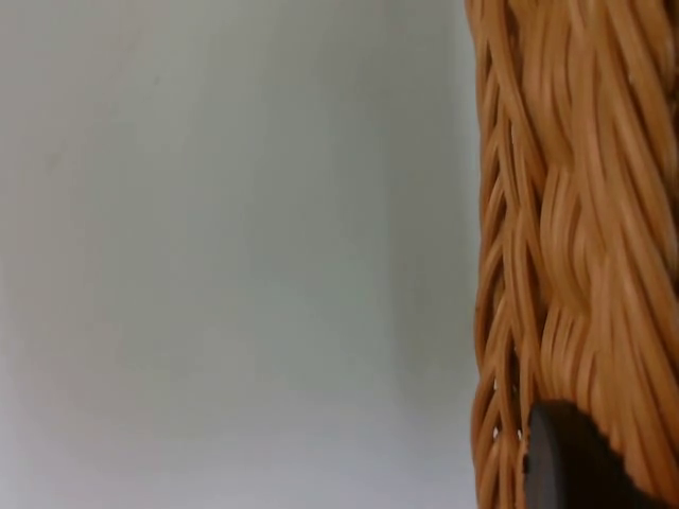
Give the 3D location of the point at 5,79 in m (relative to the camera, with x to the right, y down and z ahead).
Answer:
(-0.125, -0.069, 0.242)

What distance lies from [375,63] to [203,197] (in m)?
0.110

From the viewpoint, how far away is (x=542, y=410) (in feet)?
0.442

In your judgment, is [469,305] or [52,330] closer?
[52,330]

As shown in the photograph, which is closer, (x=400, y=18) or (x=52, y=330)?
(x=52, y=330)

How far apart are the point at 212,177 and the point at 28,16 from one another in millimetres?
90

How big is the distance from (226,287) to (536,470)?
0.605 ft

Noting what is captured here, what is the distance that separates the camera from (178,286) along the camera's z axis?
271mm

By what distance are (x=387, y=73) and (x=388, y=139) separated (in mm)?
32

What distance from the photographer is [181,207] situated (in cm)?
27.2

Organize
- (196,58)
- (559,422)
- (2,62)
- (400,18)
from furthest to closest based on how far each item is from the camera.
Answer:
1. (400,18)
2. (196,58)
3. (2,62)
4. (559,422)

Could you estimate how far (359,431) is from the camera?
1.022 ft

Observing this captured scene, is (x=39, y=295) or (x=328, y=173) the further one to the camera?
(x=328, y=173)

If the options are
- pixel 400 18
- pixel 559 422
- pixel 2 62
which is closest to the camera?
pixel 559 422

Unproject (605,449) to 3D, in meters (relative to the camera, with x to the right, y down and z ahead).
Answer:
(0.049, 0.034, 0.122)

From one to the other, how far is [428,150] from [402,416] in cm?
13.5

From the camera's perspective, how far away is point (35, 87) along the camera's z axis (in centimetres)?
24.7

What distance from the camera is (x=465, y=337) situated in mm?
342

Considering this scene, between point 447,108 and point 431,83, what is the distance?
0.61 inches

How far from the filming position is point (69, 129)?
0.252m

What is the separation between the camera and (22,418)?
0.243 meters

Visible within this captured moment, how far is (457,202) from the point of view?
34.1cm

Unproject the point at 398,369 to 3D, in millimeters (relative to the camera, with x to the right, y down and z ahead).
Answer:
(27, 51, 323)
